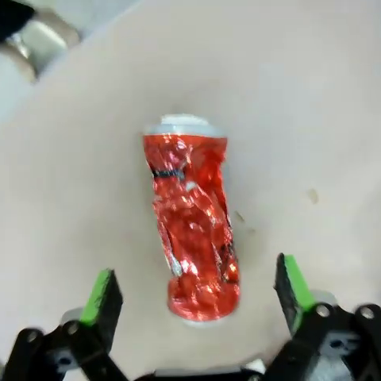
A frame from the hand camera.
Would the point at (38, 255) be farther from the viewpoint than the red can at pixel (191, 223)?
Yes
Would the point at (95, 350) be farther from the viewpoint than the point at (179, 72)?
No
Would the point at (209, 59) be farther from the viewpoint than the point at (101, 300)?
Yes
What depth would a depth sensor at the camera report for the point at (207, 83) (cm)? Round it. Just the number.
19
how far between the point at (308, 125) and the red can at pixel (191, 223)
Answer in cm. Round it. Just the number.
11
Guess how far the point at (308, 125) is from the lens. Answer in cm. Round it. Just the number.
20
How far does the point at (209, 59) sit from the point at (179, 72) (cm)? Round it. Just the number.
2
